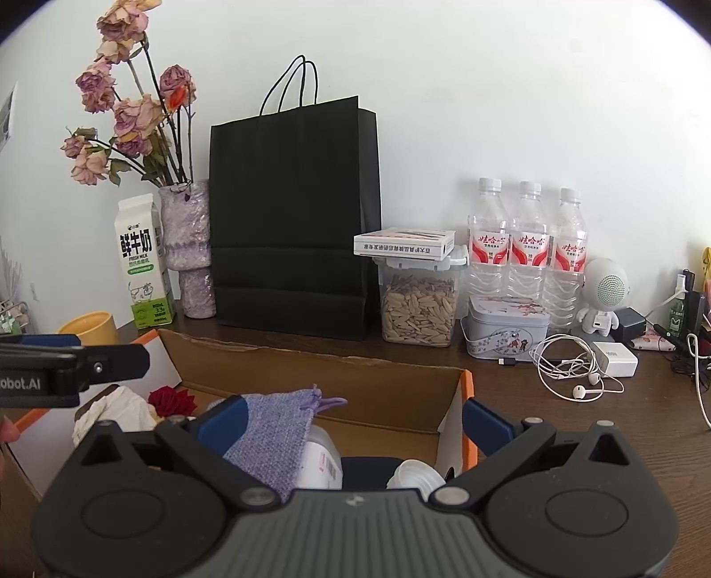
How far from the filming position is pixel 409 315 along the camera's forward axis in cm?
42.0

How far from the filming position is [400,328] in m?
0.432

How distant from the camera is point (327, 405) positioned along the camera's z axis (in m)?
0.196

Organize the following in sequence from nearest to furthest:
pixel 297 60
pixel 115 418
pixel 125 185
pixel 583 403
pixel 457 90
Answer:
pixel 115 418 < pixel 583 403 < pixel 457 90 < pixel 297 60 < pixel 125 185

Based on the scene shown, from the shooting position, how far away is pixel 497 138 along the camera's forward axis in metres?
0.405

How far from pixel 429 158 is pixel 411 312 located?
0.781ft

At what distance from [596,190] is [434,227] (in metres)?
0.279

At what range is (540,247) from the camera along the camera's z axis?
403 millimetres

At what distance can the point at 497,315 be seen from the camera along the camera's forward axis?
373 mm

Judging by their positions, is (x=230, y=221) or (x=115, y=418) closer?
(x=115, y=418)

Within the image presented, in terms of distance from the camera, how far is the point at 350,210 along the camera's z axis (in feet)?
1.288

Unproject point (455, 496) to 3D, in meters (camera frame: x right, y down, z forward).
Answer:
(0.019, 0.034, 0.056)

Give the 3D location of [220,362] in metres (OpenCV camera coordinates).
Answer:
(-0.136, 0.041, 0.310)

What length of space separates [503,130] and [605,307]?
304 millimetres

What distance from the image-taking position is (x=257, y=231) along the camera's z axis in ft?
1.469

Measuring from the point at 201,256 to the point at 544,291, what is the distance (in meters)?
0.536

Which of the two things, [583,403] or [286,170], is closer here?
[583,403]

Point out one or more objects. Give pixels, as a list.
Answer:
- brown table (622, 427)
